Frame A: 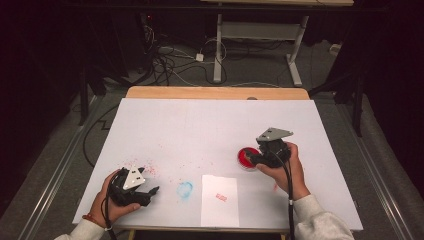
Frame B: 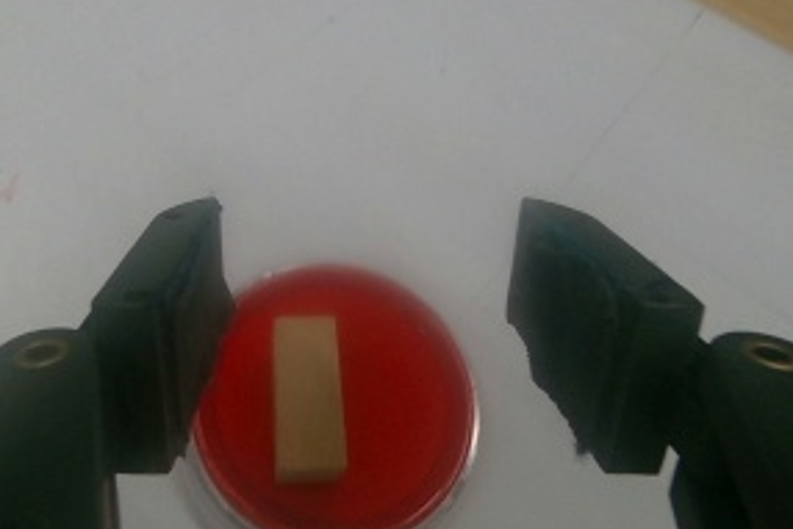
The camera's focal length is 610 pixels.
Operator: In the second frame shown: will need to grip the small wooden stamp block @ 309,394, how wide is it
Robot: 1.5 cm
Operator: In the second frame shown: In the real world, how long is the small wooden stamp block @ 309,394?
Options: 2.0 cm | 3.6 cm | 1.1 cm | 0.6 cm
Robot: 3.6 cm
